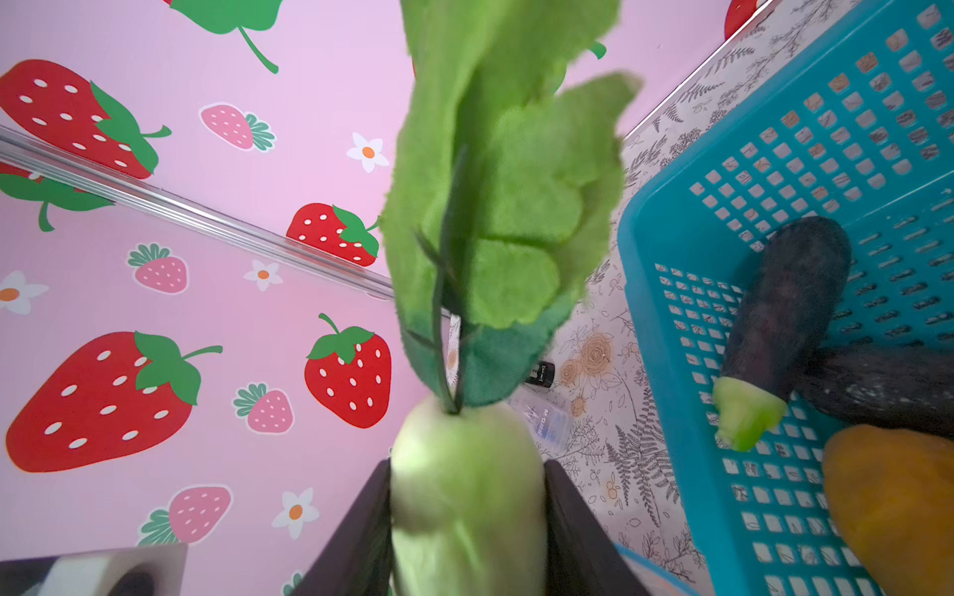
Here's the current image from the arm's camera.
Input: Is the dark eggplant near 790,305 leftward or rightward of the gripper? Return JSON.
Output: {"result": "right"}
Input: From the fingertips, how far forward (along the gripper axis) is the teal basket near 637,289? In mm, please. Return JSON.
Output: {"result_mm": 133}
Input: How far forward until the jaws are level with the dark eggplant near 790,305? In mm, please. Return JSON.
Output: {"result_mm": 96}
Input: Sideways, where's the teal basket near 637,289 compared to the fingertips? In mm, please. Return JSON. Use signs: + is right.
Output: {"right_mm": 111}
